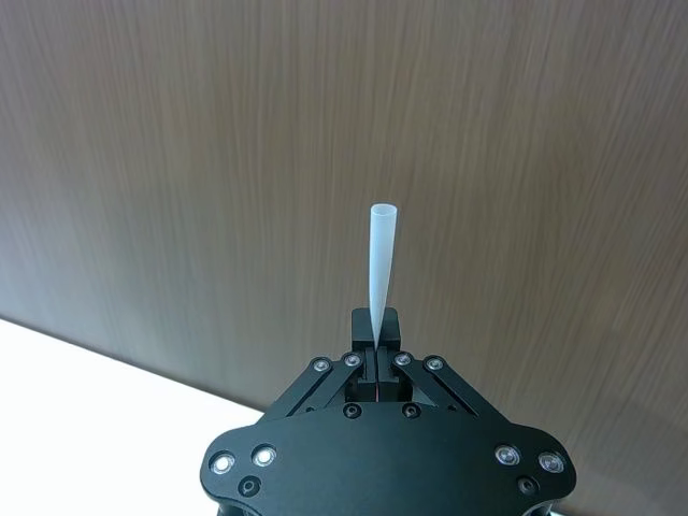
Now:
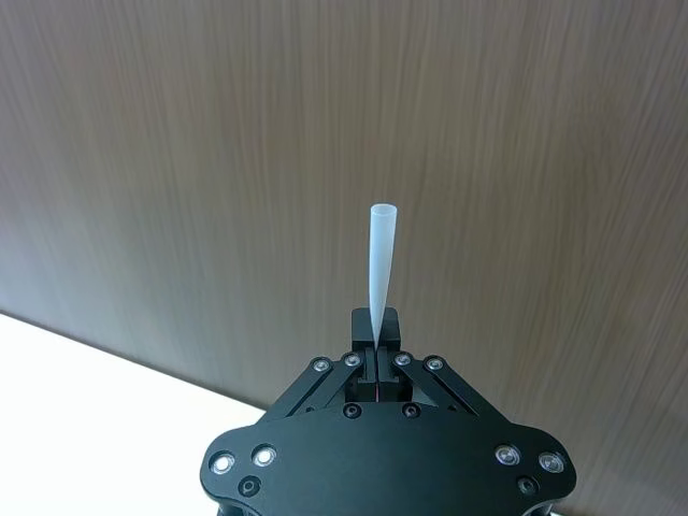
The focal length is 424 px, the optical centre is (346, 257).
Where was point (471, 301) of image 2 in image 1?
[454, 302]
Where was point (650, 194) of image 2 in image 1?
[618, 203]
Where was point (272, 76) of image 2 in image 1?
[267, 85]
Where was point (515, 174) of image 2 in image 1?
[496, 183]
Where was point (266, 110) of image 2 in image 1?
[260, 116]
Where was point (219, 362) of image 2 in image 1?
[207, 361]
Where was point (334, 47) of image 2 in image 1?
[328, 59]
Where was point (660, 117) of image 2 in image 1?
[626, 135]
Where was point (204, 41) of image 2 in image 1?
[201, 48]
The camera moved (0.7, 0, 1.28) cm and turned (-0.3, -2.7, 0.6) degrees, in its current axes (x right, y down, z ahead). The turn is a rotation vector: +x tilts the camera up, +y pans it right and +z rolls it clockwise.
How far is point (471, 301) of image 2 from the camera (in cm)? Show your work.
Same point in image 1: (454, 302)
Lens distortion: small
Without the rotation = (454, 302) rotated by (0.3, 2.7, -0.6) degrees = (476, 299)
Shift in x = 476 - 471 = 5 px, too small to triangulate
Depth ≈ 28.9 cm
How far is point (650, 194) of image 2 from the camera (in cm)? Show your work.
Same point in image 1: (618, 203)
Lens distortion: small
Without the rotation = (618, 203) rotated by (0.3, 2.7, -0.6) degrees = (647, 196)
Shift in x = 647 - 650 = -3 px, too small to triangulate
Depth ≈ 22.0 cm
